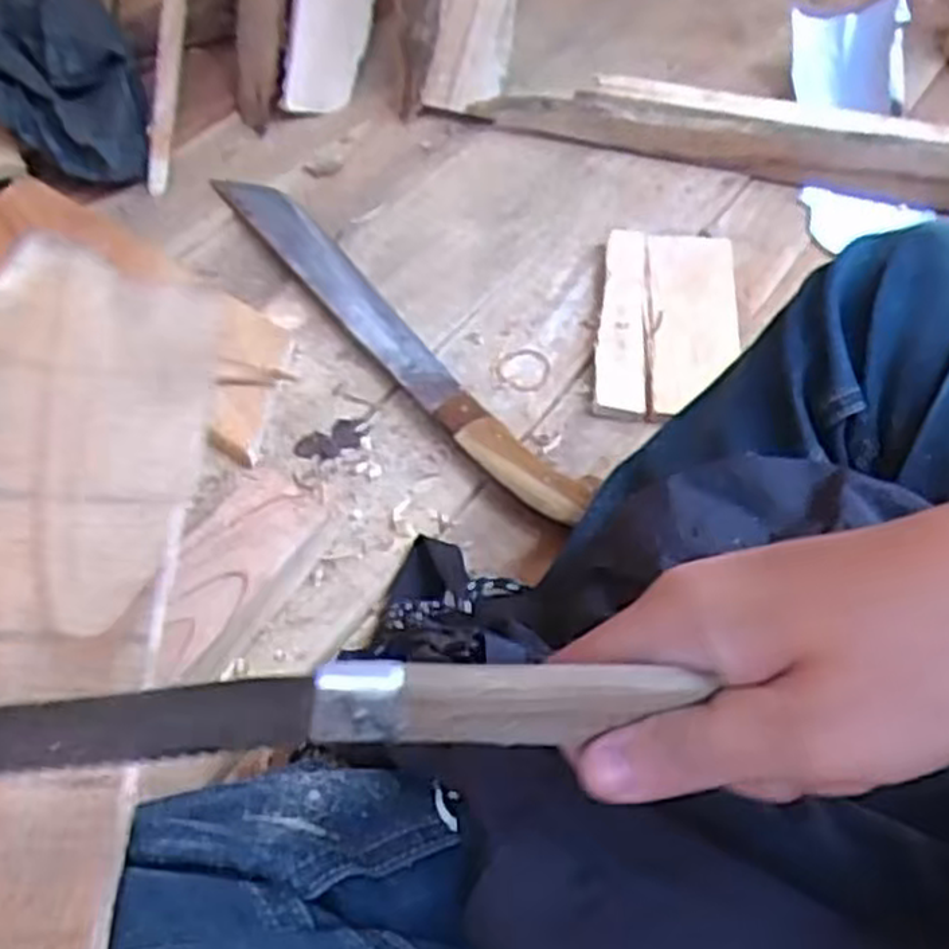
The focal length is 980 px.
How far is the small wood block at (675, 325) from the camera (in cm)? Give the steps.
Endpoints: (666, 235), (666, 417)
Physical size ≈ 13.1 cm
Size in the image = 417 − 235 = 182 px
Distance from the camera = focal length × physical size / size in the image = 980 × 13.1 / 182 = 70.5 cm
